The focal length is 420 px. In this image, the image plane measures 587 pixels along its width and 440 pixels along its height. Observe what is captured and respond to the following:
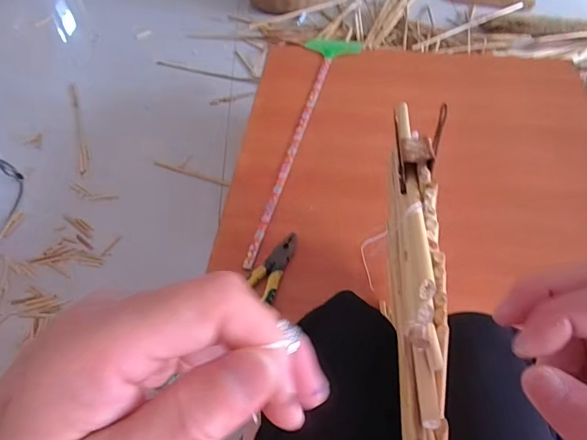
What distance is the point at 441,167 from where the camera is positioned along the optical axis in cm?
95.6

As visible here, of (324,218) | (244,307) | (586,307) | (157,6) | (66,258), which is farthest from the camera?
(157,6)

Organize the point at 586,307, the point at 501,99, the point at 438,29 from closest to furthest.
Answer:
the point at 586,307, the point at 501,99, the point at 438,29

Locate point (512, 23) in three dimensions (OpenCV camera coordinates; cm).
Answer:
(71.3, -63.7, 135.0)

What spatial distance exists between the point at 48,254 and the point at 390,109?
88.6 centimetres

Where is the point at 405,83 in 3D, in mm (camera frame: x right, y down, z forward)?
(262, -317, 967)

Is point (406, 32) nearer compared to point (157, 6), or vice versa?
point (406, 32)

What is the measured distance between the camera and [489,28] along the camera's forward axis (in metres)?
1.40

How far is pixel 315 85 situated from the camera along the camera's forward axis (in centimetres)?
90.8

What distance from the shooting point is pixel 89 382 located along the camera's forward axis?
110 millimetres

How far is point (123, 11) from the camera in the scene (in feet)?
6.28

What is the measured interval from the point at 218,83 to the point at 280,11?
15.17 inches

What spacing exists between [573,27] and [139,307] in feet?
5.38

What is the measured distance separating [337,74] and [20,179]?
0.88 meters

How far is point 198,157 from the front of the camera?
112.5 centimetres

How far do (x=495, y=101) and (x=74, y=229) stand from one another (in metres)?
1.00

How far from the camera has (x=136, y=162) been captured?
1077 mm

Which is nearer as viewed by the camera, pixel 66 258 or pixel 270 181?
pixel 270 181

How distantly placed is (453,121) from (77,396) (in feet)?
3.10

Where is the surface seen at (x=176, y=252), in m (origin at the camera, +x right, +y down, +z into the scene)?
(-0.289, 0.080, 1.024)

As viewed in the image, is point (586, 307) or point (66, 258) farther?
point (66, 258)

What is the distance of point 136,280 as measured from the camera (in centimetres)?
96.9

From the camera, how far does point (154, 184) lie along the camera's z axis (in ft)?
3.50
